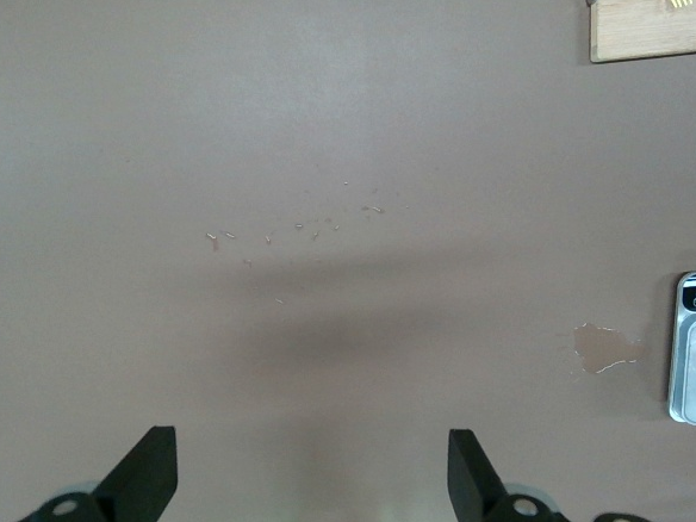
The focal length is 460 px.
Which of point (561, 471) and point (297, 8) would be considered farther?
point (561, 471)

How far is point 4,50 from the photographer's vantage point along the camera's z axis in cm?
51.1

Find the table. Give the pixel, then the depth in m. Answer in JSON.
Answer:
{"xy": [311, 432], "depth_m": 0.621}

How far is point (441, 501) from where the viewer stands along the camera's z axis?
64.6cm

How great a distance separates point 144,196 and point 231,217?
0.11m

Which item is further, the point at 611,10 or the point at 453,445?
the point at 611,10

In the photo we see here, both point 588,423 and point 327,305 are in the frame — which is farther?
point 588,423

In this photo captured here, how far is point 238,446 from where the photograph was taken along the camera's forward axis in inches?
24.59

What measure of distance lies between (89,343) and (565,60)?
0.67 m

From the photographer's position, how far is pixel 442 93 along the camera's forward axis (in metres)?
0.53

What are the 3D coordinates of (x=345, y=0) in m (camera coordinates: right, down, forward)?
(-0.003, -0.285, 0.504)

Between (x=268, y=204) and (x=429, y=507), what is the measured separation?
0.48m

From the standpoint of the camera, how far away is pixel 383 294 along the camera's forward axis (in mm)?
580

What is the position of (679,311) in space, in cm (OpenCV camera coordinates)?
(41.1, 6.3, 57.1)

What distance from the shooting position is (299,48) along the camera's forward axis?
20.26 inches

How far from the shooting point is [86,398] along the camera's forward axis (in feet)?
1.99

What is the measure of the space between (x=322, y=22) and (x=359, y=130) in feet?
0.40

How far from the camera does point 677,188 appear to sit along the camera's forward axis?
0.55 m
